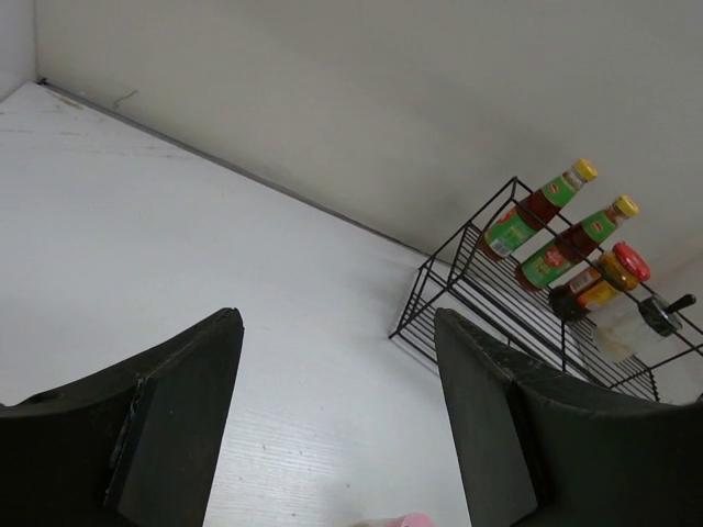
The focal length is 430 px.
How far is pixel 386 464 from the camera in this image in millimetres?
524

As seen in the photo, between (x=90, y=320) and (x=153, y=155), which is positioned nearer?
(x=90, y=320)

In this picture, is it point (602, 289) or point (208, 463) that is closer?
point (208, 463)

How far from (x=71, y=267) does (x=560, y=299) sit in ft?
2.171

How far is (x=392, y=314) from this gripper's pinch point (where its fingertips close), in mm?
551

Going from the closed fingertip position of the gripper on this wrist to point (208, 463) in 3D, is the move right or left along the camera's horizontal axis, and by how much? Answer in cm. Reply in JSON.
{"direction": "left", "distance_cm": 3.4}

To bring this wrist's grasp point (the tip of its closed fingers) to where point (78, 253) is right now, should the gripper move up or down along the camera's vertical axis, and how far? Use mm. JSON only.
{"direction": "up", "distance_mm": 35}

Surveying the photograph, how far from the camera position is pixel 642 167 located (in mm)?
744

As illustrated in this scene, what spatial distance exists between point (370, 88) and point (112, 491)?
0.642 m

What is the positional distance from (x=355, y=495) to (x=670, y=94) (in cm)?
72.7

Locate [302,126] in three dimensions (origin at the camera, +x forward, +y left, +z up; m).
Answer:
(0.673, 0.081, 0.224)

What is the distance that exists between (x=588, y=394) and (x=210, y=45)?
64.7 cm

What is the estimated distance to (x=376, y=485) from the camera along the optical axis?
50.1cm

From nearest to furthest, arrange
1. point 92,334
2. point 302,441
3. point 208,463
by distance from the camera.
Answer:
point 208,463
point 92,334
point 302,441

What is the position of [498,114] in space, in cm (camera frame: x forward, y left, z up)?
(66.7, -22.4, 24.2)

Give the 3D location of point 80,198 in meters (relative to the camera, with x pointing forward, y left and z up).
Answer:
(0.518, 0.334, 0.087)

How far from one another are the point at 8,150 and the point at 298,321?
0.404 metres

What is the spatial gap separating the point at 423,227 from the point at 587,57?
0.375 meters

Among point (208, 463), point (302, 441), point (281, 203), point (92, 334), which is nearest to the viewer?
point (208, 463)

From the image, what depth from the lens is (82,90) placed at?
621 mm

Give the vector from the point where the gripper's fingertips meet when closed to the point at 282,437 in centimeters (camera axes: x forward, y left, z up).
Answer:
(32.8, 7.4, -17.1)

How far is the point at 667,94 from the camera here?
0.646 m

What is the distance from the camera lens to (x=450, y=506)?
0.537 m

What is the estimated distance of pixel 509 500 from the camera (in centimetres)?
8.6

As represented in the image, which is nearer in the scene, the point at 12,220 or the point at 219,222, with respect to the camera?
the point at 12,220

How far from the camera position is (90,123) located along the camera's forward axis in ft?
1.961

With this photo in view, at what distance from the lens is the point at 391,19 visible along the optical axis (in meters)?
0.562
